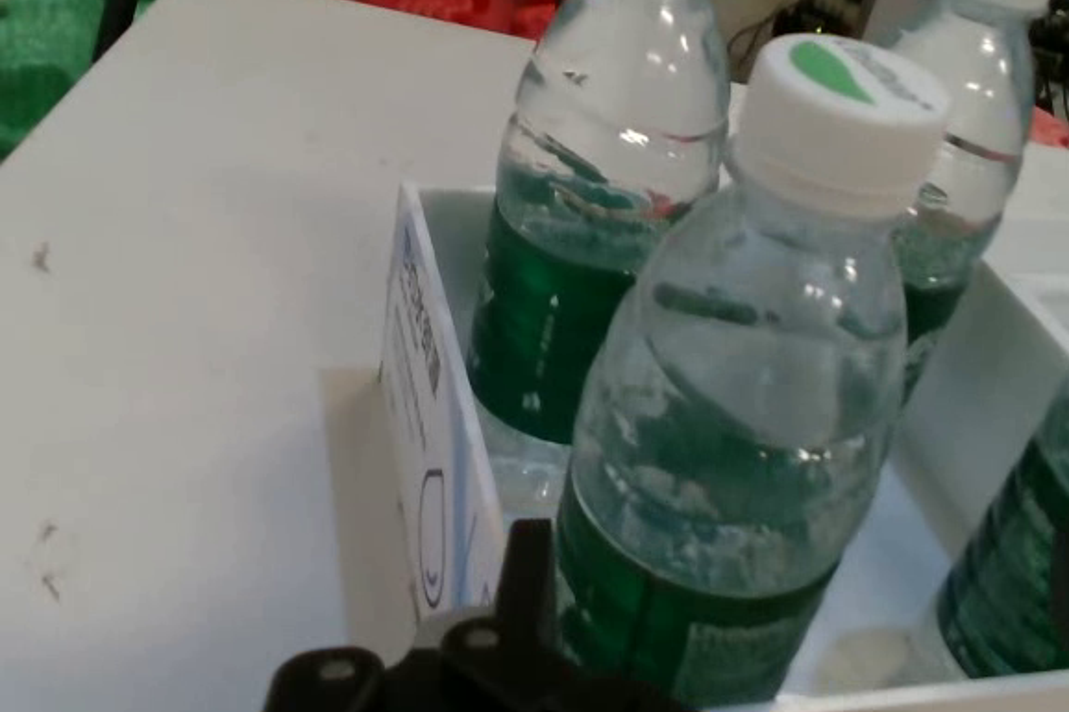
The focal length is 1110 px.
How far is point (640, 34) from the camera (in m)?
0.268
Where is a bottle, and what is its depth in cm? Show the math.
Location: (737, 411)
Edge pixels: (614, 320), (896, 414)
Apparent size = sqrt((896 - 614)**2 + (414 - 320)**2) = 297 px
Actual size ~ 5.4 cm
Distance = focal length * actual size / apparent size = 1110 * 5.4 / 297 = 20.2 cm
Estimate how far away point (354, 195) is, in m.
0.482
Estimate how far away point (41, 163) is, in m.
0.454
